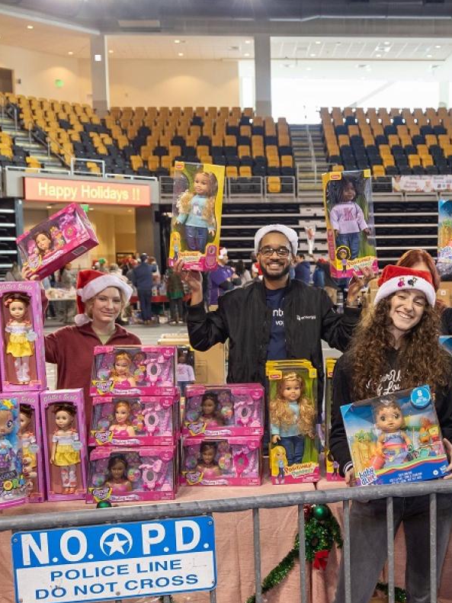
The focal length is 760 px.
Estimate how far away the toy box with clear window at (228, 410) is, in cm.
299.2
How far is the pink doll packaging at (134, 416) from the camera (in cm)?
283.6
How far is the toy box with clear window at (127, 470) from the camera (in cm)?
282.6
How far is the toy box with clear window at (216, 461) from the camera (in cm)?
298.0
